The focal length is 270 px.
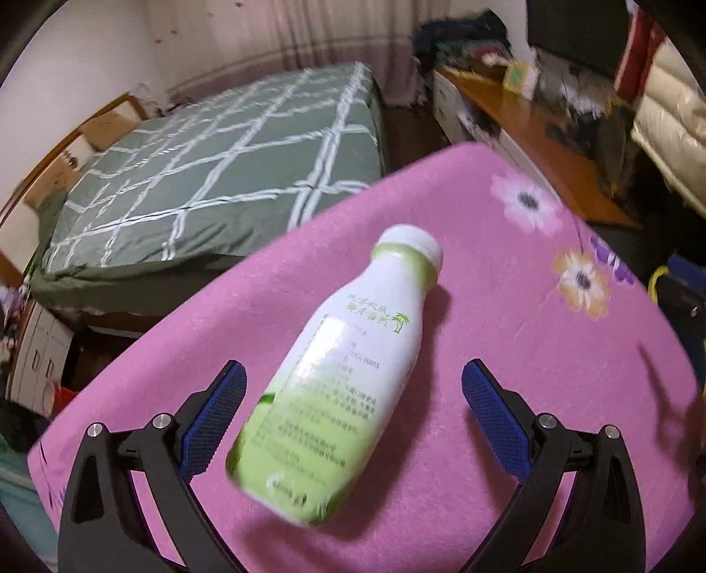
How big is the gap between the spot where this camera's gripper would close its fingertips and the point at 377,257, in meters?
0.054

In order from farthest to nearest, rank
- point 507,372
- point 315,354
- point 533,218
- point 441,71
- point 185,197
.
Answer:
point 441,71 → point 185,197 → point 533,218 → point 507,372 → point 315,354

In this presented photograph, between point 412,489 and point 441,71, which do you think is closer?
point 412,489

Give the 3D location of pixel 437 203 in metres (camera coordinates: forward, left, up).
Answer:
(0.196, -0.068, 0.068)

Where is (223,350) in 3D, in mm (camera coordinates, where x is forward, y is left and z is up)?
(151, 77, -37)

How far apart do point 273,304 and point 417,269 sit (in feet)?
0.290

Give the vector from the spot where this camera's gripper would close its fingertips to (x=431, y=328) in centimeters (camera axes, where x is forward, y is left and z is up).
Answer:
(2.4, -4.9, 1.2)

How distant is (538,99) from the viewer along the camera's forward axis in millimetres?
884

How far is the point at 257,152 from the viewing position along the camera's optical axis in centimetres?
68.2

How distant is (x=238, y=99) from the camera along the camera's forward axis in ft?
3.984

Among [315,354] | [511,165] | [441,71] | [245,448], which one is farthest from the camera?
[441,71]

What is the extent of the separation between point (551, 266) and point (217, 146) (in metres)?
1.024

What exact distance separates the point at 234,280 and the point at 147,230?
2.038ft

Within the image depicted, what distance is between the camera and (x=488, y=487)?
101 millimetres

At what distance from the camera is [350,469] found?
0.079m

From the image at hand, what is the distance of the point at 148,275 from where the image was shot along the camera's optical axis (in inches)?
21.48

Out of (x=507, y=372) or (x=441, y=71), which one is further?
(x=441, y=71)

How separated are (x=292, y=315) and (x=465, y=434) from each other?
0.395 feet

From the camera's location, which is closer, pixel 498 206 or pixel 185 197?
pixel 498 206

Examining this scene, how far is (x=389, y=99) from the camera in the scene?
210.0 centimetres

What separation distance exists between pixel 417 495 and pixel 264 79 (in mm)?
2223

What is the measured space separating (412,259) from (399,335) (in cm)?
4.3

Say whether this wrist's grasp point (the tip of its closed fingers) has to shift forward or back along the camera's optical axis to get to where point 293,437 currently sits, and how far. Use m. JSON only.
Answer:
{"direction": "back", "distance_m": 0.049}

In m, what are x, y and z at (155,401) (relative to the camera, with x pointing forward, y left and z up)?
(0.133, 0.127, -0.073)

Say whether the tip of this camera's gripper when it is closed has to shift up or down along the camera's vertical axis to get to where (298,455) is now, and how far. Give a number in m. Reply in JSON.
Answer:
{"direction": "down", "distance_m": 0.021}

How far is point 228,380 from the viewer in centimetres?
9.2

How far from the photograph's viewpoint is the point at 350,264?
173mm
